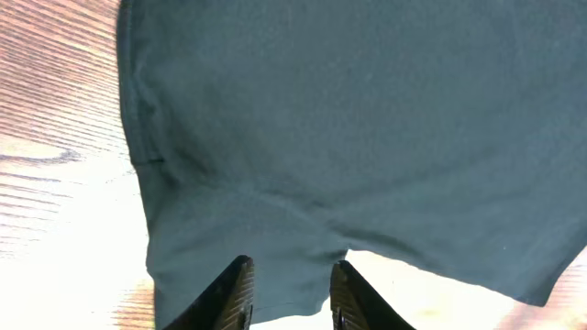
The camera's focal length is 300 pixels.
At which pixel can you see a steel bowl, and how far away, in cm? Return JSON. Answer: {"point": null, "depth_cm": null}
